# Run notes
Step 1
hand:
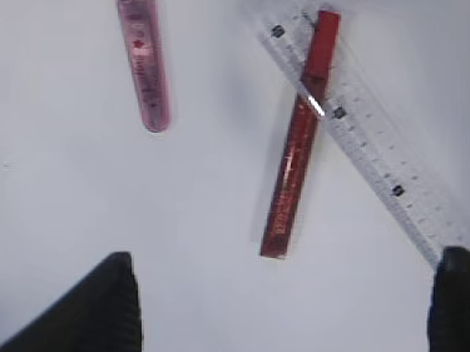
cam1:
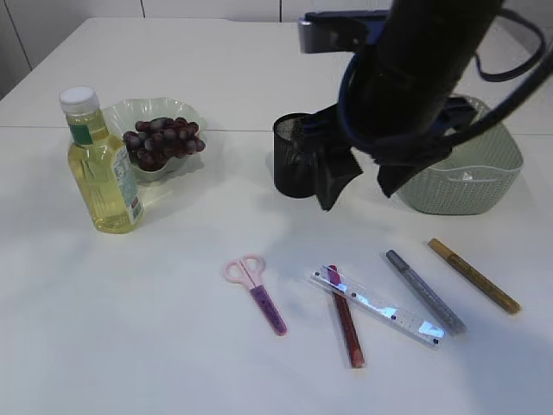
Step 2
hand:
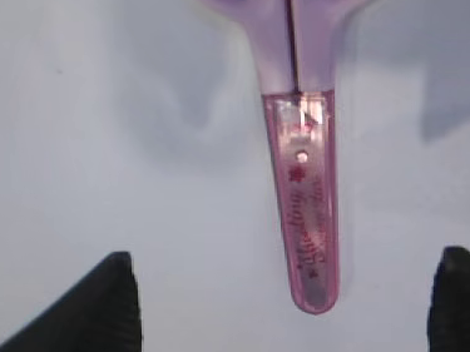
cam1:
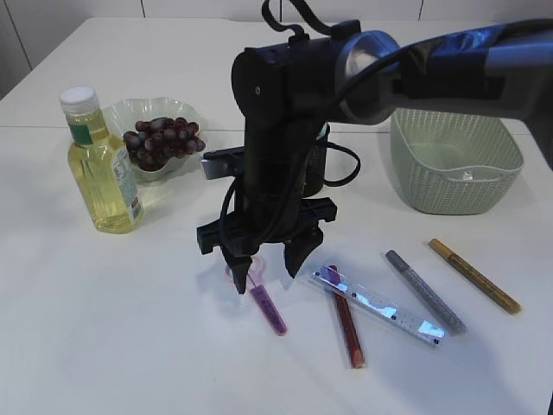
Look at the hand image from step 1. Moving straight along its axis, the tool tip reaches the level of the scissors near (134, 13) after 0.214 metres.
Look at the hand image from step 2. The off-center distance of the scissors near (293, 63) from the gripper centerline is 0.004 metres right.
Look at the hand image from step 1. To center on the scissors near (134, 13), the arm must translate left.
